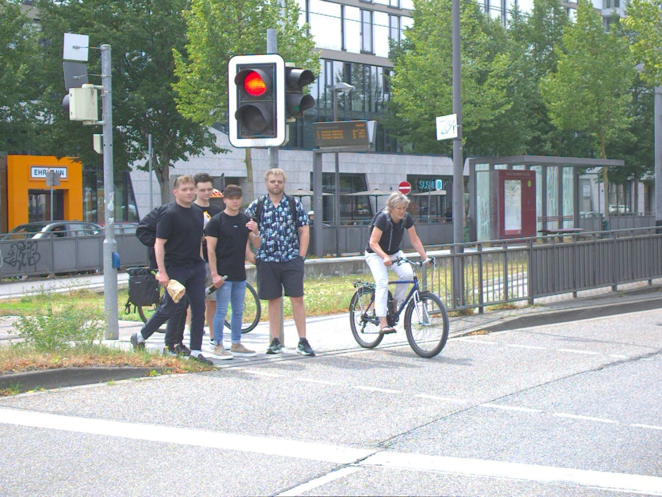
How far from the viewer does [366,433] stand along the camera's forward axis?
31.4ft

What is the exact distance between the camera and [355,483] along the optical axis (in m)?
7.83

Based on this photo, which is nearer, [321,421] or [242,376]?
[321,421]

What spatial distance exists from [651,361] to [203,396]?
5541 millimetres

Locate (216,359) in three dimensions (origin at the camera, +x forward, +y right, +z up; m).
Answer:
(13.41, -1.08, -1.04)

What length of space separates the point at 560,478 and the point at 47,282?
20754 millimetres

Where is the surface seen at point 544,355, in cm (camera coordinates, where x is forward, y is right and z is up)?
(1501, 226, -113)

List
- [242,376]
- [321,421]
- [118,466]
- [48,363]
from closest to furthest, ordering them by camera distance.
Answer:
[118,466]
[321,421]
[48,363]
[242,376]

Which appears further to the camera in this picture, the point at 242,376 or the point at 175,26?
the point at 175,26

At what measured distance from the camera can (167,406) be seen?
417 inches

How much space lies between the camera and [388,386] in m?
12.2

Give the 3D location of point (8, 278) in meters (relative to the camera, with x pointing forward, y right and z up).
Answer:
(28.31, -6.42, -0.59)

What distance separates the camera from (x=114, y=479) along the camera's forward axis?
771cm

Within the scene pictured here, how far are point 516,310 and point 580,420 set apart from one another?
899cm

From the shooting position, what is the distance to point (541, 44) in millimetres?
72512

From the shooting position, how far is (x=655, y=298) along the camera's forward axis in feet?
71.3

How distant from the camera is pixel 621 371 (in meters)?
13.7

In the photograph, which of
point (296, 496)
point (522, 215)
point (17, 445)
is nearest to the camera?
point (296, 496)

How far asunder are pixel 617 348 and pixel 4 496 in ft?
32.3

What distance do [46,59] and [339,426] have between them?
3482cm

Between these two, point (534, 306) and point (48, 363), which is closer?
point (48, 363)

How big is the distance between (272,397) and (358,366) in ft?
8.56

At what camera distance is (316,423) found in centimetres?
999
